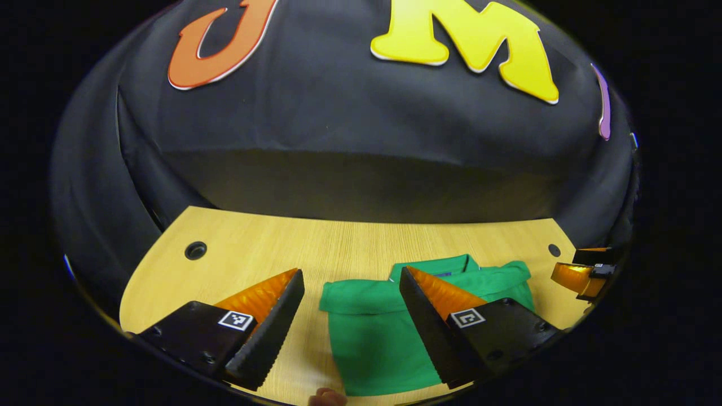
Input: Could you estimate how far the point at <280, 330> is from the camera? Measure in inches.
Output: I'd estimate 2.8 in.
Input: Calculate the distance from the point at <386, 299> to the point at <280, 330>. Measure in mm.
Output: I get 190 mm.
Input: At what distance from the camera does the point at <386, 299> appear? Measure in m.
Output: Estimated at 0.226 m.
